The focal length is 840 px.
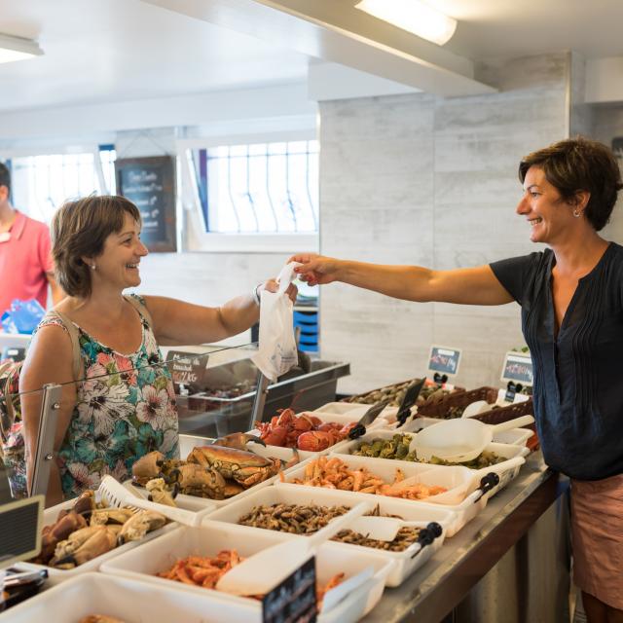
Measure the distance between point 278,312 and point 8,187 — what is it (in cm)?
303

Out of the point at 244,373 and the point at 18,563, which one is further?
the point at 244,373

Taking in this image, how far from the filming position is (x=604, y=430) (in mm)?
2396

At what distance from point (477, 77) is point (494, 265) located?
3159 mm

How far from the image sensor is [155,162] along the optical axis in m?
7.89

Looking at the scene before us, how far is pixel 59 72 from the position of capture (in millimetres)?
6176

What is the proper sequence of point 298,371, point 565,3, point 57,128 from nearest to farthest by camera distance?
point 298,371 → point 565,3 → point 57,128

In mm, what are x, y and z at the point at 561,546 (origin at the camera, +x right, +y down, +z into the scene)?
(913, 859, 3068)

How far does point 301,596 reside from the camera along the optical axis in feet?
4.36

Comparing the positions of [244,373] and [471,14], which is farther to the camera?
[471,14]

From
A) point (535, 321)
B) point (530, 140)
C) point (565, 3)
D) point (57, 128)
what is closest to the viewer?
point (535, 321)

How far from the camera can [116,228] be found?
8.32 ft

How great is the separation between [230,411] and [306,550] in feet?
3.89

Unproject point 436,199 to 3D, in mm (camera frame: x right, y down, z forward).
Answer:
(856, -769, 5742)

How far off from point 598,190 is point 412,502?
44.8 inches

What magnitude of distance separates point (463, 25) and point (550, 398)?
9.22 feet

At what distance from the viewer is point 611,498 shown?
2.47m

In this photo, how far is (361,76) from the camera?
5855 mm

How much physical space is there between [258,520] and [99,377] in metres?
0.54

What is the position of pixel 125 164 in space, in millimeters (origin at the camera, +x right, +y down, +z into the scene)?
(-1787, -1414, 8047)

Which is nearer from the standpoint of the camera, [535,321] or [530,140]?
[535,321]

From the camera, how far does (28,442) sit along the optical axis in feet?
6.16

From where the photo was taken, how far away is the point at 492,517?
2107 mm
